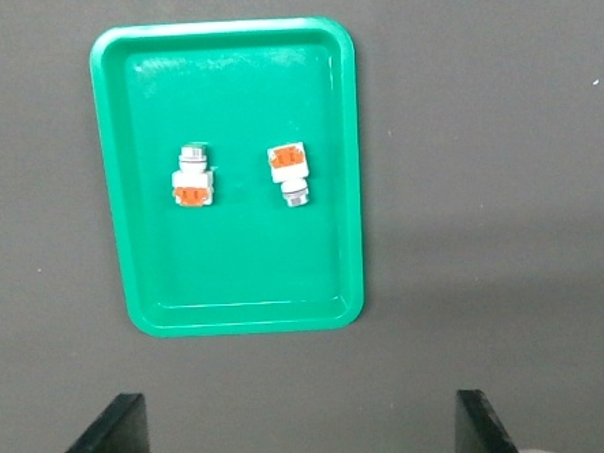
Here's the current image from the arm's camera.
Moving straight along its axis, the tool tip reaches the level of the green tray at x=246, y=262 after 440 mm.
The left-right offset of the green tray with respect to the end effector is 94 mm to the left.
